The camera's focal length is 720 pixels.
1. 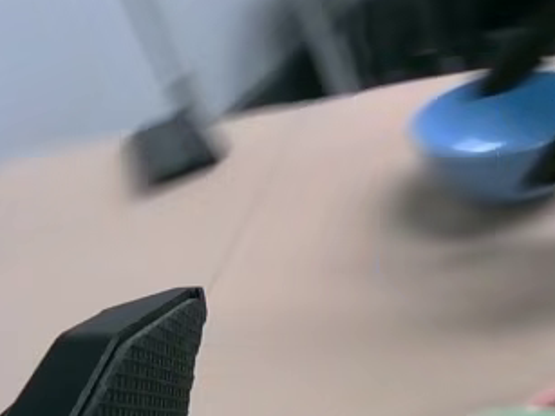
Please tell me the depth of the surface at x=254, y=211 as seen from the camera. 56.6 cm.
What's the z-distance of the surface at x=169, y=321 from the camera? 9.0 cm.
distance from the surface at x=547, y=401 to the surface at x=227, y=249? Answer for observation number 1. 31.2 cm.
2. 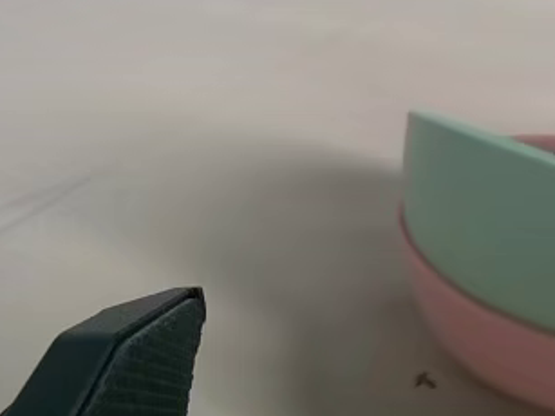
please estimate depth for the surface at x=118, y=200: 35.9 cm.
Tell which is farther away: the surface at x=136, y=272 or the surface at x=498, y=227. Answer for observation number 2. The surface at x=136, y=272.
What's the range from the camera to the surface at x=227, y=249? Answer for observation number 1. 52.6 cm.
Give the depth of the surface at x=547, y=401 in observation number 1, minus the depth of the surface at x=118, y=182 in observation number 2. -12.9 cm.
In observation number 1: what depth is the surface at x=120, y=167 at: 73.6 cm.
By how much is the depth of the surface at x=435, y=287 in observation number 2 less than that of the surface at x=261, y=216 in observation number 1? 33.5 cm.
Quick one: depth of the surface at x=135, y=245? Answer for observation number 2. 32.5 cm.
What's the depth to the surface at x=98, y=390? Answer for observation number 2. 7.0 cm.
